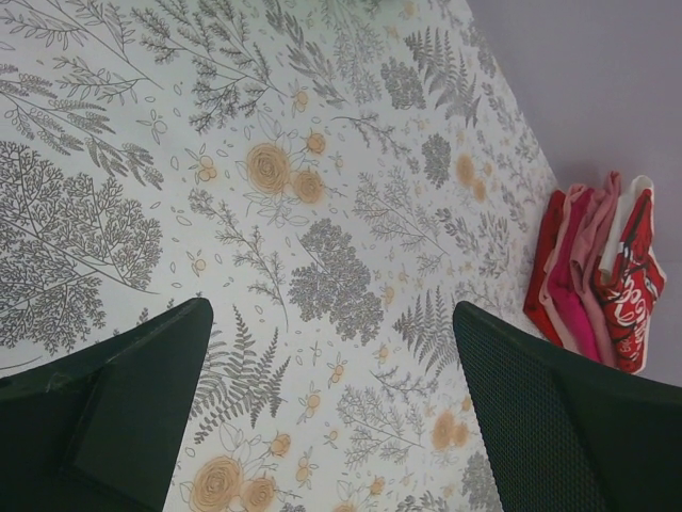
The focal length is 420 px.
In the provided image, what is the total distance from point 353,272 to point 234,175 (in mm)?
143

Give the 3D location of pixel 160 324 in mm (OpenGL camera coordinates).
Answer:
(-47, -18, -114)

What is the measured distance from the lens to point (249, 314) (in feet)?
1.037

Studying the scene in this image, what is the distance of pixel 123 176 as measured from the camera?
0.256 metres

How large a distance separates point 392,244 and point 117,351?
0.350 metres

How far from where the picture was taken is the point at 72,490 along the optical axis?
0.074 metres

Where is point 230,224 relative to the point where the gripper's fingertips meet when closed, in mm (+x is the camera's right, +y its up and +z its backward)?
(-73, 44, -156)

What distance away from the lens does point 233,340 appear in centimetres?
30.7

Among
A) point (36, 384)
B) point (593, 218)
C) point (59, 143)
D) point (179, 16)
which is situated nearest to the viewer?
point (36, 384)

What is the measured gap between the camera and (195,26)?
285 mm

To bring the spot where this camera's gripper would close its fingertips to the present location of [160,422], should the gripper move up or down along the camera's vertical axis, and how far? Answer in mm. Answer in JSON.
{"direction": "down", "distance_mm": 25}

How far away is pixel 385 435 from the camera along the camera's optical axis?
16.54 inches

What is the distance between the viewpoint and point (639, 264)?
0.575 m

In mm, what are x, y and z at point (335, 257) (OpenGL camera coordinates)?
(2, 2, -373)

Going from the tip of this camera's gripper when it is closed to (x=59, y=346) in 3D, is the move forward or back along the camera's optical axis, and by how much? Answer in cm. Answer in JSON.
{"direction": "forward", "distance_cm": 8.5}

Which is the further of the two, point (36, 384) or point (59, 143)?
point (59, 143)

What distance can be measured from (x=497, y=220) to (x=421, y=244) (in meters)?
0.174

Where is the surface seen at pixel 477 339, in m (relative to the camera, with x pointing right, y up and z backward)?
(0.043, -0.024, -0.124)

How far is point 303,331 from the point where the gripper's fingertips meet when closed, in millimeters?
206

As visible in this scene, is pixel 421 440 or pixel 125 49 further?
pixel 421 440

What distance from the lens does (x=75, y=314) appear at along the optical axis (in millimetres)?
239

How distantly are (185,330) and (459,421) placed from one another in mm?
471

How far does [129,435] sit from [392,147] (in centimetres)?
37.9

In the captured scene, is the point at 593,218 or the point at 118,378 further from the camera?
the point at 593,218

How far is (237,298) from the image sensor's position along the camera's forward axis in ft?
1.014

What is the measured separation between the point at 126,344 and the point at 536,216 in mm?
674

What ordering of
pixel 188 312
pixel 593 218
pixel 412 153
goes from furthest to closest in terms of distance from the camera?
pixel 593 218 → pixel 412 153 → pixel 188 312
